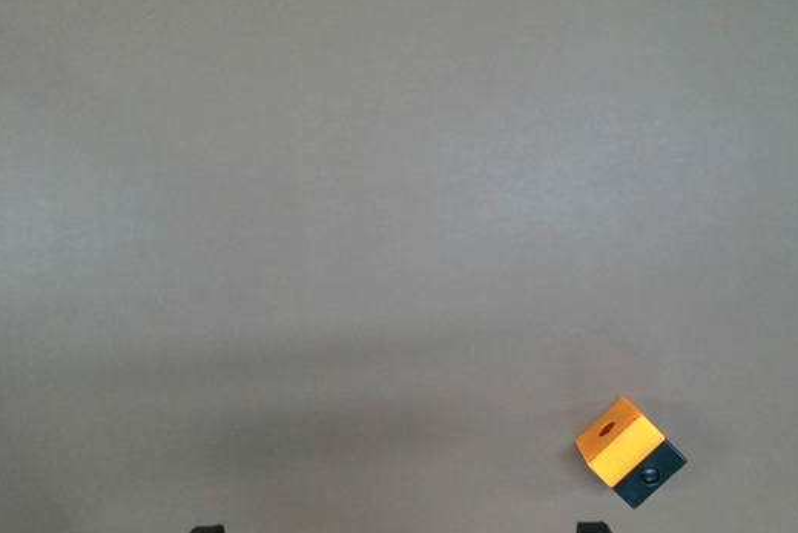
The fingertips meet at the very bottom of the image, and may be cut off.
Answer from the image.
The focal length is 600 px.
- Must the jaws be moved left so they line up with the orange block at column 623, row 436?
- Nope
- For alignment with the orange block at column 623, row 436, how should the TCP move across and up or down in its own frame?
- The gripper should go 19 cm to the right and 10 cm down.
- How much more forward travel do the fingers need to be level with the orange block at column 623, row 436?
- Estimated 39 cm.
